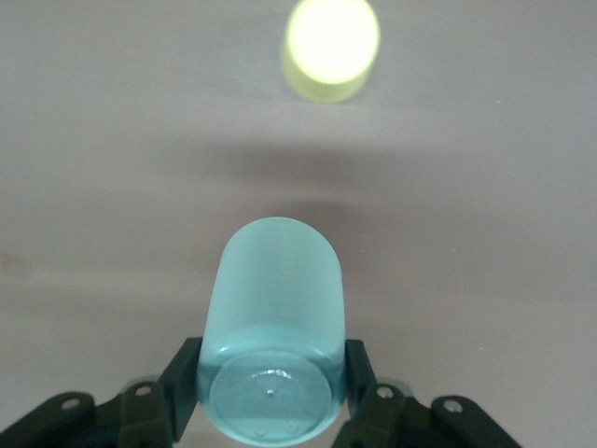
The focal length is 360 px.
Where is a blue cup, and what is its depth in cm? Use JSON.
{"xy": [270, 372], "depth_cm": 12.6}
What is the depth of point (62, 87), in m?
0.316
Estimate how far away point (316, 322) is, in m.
0.136
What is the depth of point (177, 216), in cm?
34.8
